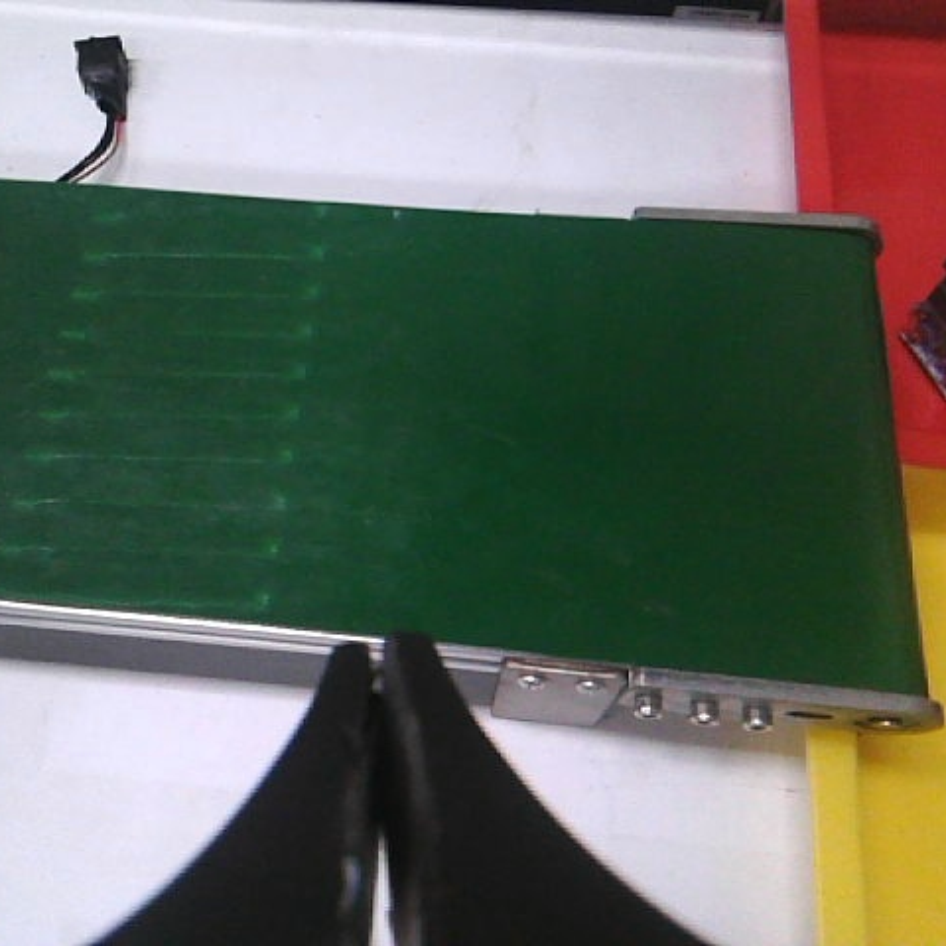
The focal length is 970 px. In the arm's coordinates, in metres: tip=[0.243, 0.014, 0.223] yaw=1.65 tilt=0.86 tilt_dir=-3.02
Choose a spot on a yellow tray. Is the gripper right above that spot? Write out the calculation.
Yellow tray: at (917, 787)
Going straight down, the gripper lands at: (436, 853)
Gap right in the picture ≈ 0.148 m
Gap up in the picture ≈ 0.024 m
Picture right, in the arm's axes = (cos(yaw), sin(yaw)) = (cos(1.65), sin(1.65)) = (-0.079, 0.997)
Picture up, in the arm's axes = (-sin(yaw), cos(yaw)) = (-0.997, -0.079)
Move = gap right * picture right + gap up * picture up = 0.148 * (-0.079, 0.997) + 0.024 * (-0.997, -0.079) = (-0.036, 0.146) m
Target = tip + move = (0.243, 0.014) + (-0.036, 0.146) = (0.207, 0.160) m
Distance to move = sqrt((-0.036)^2 + 0.146^2) = 0.150 m
Lined up (within 0.02 m)? 0.150 >= 0.02, so no
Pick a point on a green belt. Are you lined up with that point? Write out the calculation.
Green belt: at (345, 395)
Going straight down, the gripper lands at: (436, 853)
Gap right in the picture ≈ -0.022 m
Gap up in the picture ≈ 0.130 m
Picture right, in the arm's axes = (cos(yaw), sin(yaw)) = (cos(1.65), sin(1.65)) = (-0.079, 0.997)
Picture up, in the arm's axes = (-sin(yaw), cos(yaw)) = (-0.997, -0.079)
Move = gap right * picture right + gap up * picture up = -0.022 * (-0.079, 0.997) + 0.130 * (-0.997, -0.079) = (-0.128, -0.032) m
Target = tip + move = (0.243, 0.014) + (-0.128, -0.032) = (0.115, -0.018) m
Distance to move = sqrt((-0.128)^2 + (-0.032)^2) = 0.132 m
Lined up (within 0.02 m)? 0.132 >= 0.02, so no
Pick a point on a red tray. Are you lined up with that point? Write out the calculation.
Red tray: at (897, 101)
Going straight down, the gripper lands at: (436, 853)
Gap right in the picture ≈ 0.211 m
Gap up in the picture ≈ 0.305 m
Picture right, in the arm's axes = (cos(yaw), sin(yaw)) = (cos(1.65), sin(1.65)) = (-0.079, 0.997)
Picture up, in the arm's axes = (-sin(yaw), cos(yaw)) = (-0.997, -0.079)
Move = gap right * picture right + gap up * picture up = 0.211 * (-0.079, 0.997) + 0.305 * (-0.997, -0.079) = (-0.321, 0.186) m
Target = tip + move = (0.243, 0.014) + (-0.321, 0.186) = (-0.078, 0.200) m
Distance to move = sqrt((-0.321)^2 + 0.186^2) = 0.371 m
Lined up (within 0.02 m)? 0.371 >= 0.02, so no
